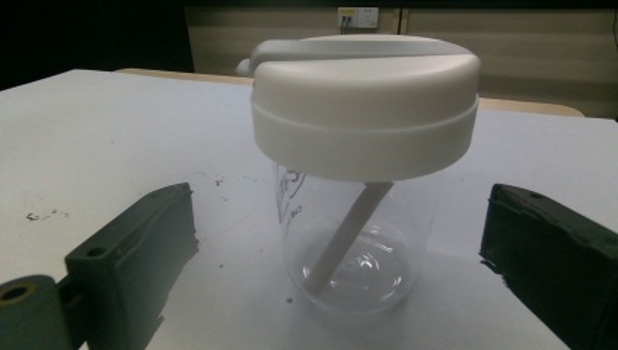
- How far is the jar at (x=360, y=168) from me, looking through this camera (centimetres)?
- 9.3 cm
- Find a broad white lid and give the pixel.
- (x=365, y=102)
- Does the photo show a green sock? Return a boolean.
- false
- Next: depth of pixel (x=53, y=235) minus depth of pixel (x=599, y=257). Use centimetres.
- 14.6 cm
